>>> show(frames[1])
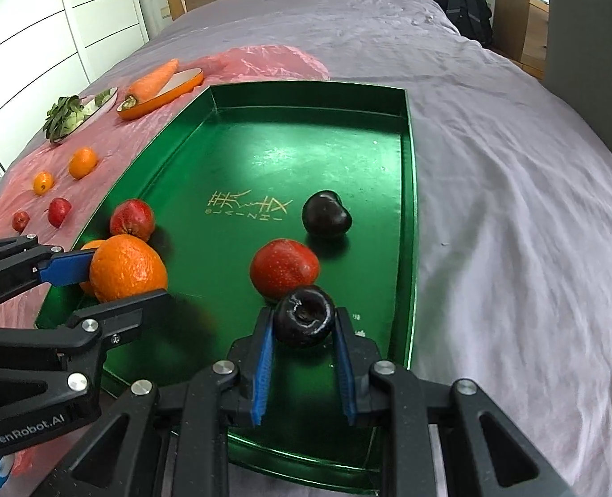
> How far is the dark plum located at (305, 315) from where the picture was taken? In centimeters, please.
About 10.7 centimetres.
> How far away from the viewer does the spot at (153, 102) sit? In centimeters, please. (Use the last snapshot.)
Somewhere near 32.9 centimetres.
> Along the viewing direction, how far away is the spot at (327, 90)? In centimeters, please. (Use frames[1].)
Close to 24.4 centimetres.
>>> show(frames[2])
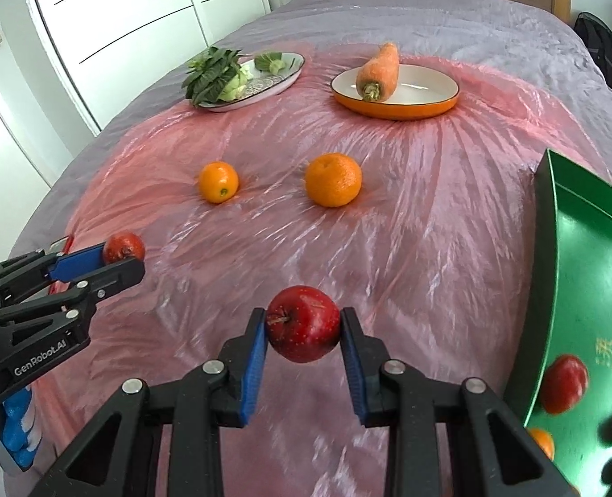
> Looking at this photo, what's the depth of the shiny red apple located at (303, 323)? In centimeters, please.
That's 9.9 centimetres.
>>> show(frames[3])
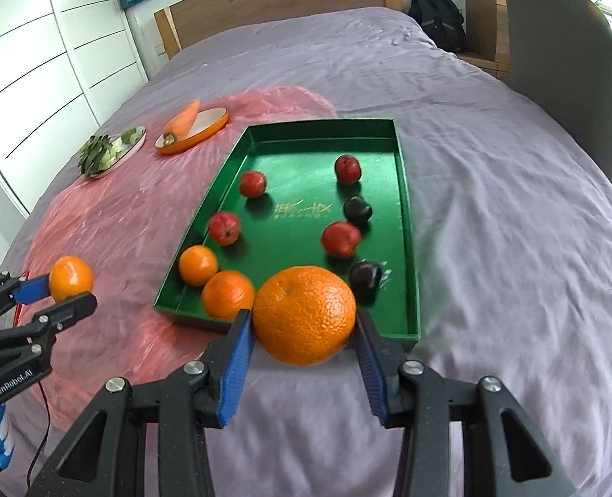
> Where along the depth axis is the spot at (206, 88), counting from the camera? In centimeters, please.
The spot at (206, 88) sits about 71.1 centimetres away.
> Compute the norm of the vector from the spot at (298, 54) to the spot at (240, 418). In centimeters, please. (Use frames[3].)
Somewhere around 103.6 centimetres.
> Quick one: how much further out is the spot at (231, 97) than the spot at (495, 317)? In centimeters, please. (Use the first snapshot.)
The spot at (231, 97) sits 14.8 centimetres further back.
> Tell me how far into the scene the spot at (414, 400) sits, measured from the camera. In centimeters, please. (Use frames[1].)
Somewhere near 6.2 centimetres.
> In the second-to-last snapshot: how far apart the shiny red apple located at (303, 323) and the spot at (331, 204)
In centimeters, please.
~12.6 centimetres
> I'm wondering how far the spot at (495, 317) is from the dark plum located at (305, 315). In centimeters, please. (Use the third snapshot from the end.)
It's about 10.6 centimetres.
